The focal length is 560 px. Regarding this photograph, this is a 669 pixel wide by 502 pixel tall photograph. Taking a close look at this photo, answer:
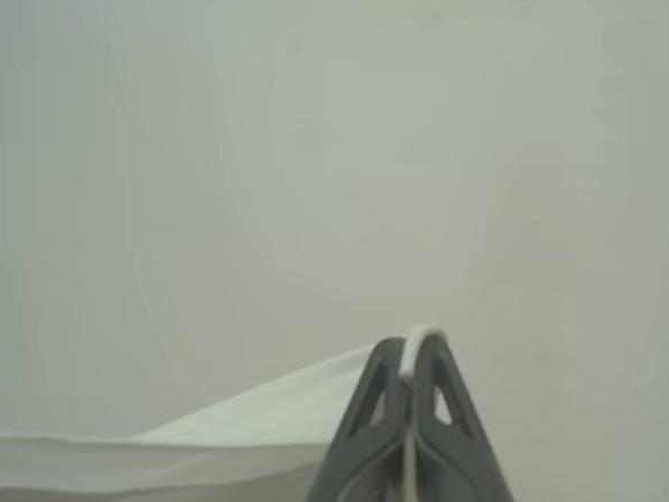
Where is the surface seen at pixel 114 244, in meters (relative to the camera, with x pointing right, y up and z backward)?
(-0.216, 0.003, -0.609)

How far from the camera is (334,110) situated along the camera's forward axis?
1.929 feet

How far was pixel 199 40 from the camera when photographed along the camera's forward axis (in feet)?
2.083

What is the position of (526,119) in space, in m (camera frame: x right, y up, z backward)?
(0.185, 0.127, -0.535)

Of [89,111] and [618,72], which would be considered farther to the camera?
[89,111]

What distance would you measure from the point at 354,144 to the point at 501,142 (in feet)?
0.471

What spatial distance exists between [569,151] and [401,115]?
16.7 centimetres

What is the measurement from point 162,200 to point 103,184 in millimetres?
64

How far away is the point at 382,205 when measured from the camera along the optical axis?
557 mm

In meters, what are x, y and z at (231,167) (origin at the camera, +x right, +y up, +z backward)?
(-0.099, 0.081, -0.599)

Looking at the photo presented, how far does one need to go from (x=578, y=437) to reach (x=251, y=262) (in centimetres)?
35.8

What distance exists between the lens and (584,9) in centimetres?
53.9

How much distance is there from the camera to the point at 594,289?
48.3 centimetres

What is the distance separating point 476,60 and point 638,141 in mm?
175

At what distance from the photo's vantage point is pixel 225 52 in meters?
0.626

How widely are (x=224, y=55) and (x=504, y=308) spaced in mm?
383

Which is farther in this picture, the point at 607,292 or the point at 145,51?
the point at 145,51

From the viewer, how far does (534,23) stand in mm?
551

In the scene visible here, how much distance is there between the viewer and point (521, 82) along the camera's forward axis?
0.544 m

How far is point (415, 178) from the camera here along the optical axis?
554mm

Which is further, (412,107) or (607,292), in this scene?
(412,107)
